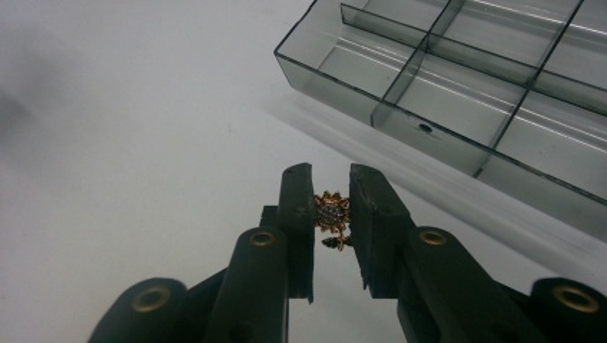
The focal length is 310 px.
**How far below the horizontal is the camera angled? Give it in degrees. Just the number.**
65

